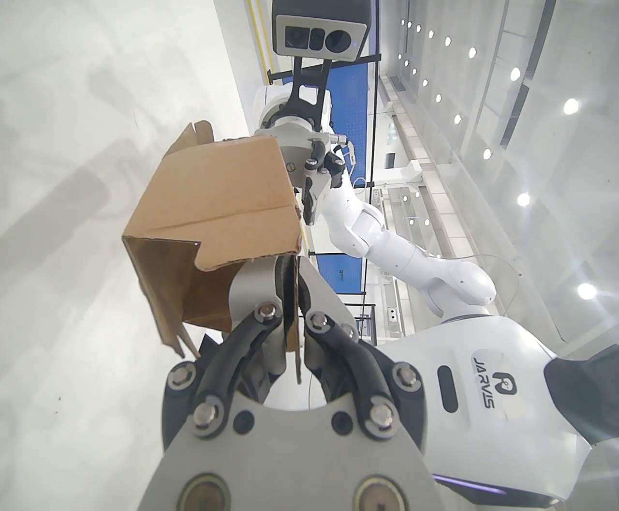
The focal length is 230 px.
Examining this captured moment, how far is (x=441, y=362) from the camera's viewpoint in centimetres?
38.4

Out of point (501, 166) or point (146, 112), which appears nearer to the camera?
point (146, 112)

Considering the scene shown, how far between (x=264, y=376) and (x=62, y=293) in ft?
0.707

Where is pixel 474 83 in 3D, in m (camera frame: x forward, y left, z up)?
(4.166, -3.453, 3.405)

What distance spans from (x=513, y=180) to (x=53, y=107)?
17.686 ft

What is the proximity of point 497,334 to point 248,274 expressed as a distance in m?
0.476

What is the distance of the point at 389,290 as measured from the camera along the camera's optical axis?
5.199 metres

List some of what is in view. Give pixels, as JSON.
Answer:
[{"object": "carton", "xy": [217, 204]}]

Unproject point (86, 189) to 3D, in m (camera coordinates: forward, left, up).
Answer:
(0.209, 0.199, 0.067)

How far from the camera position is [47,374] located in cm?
17.2

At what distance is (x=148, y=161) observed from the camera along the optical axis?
11.11 inches

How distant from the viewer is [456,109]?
4.740m

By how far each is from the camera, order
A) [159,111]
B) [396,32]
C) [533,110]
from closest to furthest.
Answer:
[159,111]
[533,110]
[396,32]

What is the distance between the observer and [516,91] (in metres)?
3.377

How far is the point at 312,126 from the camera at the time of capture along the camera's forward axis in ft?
0.806

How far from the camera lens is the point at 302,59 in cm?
20.1

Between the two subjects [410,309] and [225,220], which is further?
[410,309]

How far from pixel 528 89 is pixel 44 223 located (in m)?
5.494
